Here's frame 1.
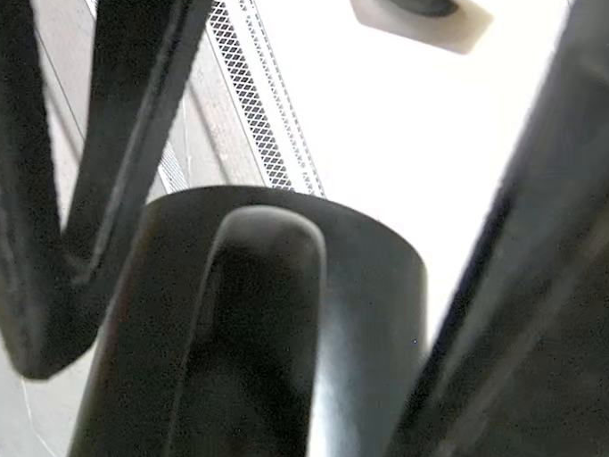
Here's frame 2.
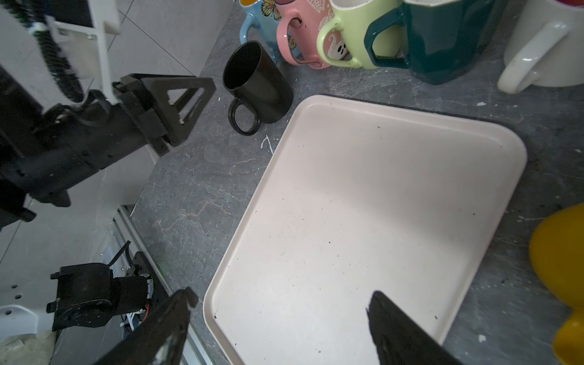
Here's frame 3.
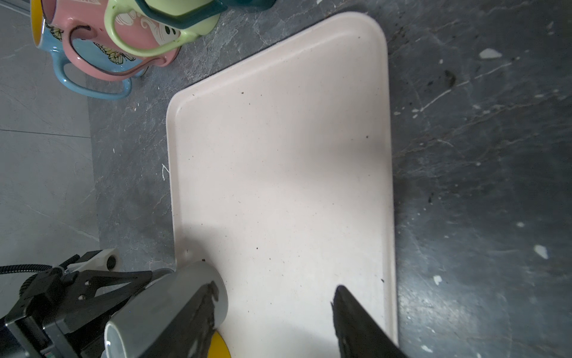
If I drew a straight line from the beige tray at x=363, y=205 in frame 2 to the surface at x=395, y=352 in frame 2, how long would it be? 19.3 cm
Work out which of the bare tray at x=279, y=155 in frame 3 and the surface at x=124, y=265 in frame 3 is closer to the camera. the bare tray at x=279, y=155 in frame 3
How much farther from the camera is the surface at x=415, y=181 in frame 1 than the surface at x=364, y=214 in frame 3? 50.8 cm
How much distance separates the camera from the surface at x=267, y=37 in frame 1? 56.8 cm
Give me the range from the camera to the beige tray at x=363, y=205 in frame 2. 25.6 cm
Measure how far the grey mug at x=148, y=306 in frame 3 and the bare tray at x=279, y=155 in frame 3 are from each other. 19.1 cm
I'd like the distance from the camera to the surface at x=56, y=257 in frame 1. 7.6 cm
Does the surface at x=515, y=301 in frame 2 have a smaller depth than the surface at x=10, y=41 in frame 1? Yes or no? no
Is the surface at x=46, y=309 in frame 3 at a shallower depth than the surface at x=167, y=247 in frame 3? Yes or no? yes
